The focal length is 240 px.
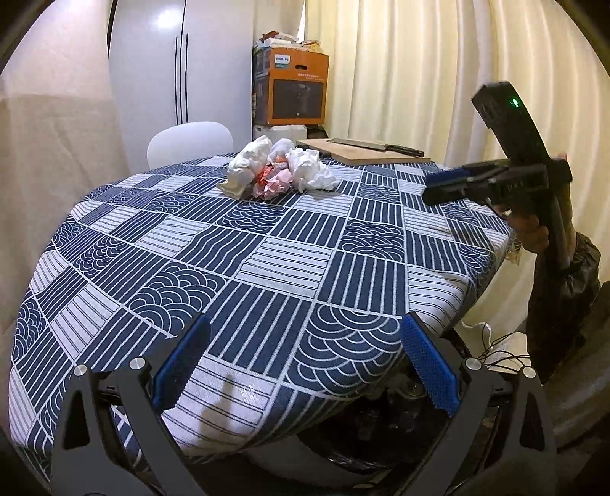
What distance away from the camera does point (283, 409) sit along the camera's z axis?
113 mm

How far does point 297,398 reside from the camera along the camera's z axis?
11.9 cm

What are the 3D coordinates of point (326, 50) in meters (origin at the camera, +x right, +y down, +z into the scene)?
(0.154, -1.365, 1.191)

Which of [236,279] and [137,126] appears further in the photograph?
[137,126]

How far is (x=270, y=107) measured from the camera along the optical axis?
1.262 metres

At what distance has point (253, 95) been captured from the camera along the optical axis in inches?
53.94

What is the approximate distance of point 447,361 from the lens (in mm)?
70

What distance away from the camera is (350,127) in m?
1.305

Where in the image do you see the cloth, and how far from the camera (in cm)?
(267, 266), 21.5 cm

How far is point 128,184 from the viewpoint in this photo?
0.412 metres

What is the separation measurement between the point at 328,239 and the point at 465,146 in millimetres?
926

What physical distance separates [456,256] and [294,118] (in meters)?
1.458

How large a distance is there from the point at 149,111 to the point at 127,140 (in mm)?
235

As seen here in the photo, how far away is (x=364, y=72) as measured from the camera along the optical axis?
1060 millimetres

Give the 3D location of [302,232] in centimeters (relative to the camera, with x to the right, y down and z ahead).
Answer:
(-0.1, -1.8, 26.5)

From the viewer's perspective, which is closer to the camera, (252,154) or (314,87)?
(252,154)

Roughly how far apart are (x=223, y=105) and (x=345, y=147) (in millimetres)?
1185
